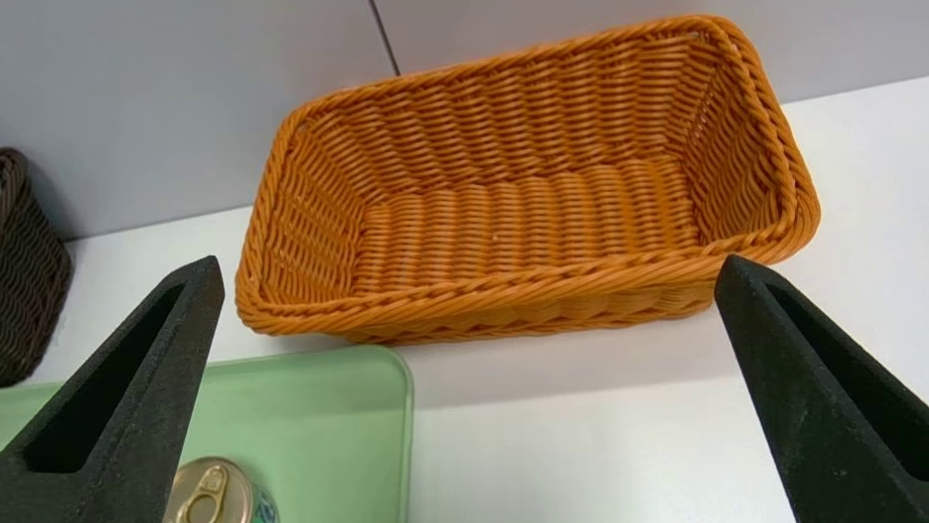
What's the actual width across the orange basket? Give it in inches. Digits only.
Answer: 7.2
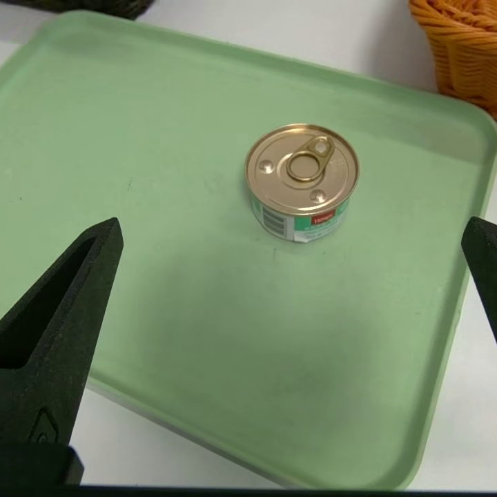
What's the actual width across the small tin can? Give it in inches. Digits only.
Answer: 2.6
